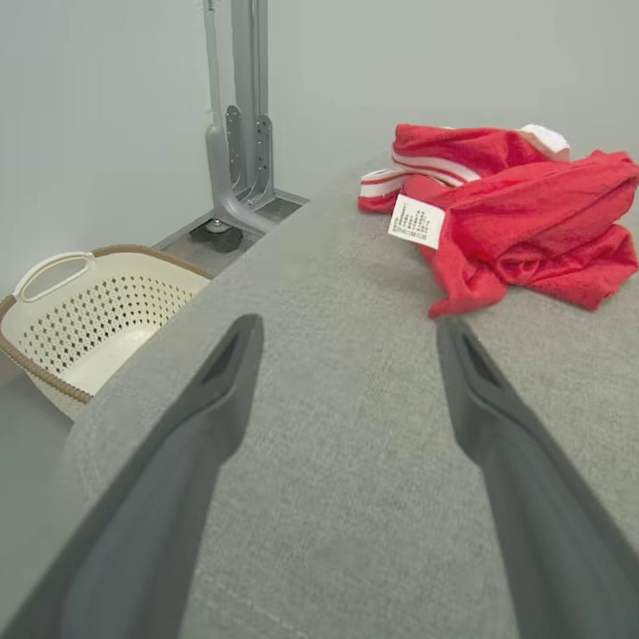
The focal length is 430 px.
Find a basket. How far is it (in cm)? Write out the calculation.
Pixel: (96, 311)
Opposite edges: (25, 371), (147, 247)
Apparent size = sqrt((147 - 25)^2 + (371 - 247)^2) = 174 px
Real size: about 24.9 cm
Distance = focal length * real size / apparent size = 430 * 24.9 / 174 = 61.5 cm
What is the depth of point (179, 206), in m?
0.812
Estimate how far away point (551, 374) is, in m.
0.234
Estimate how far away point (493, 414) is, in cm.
7.6
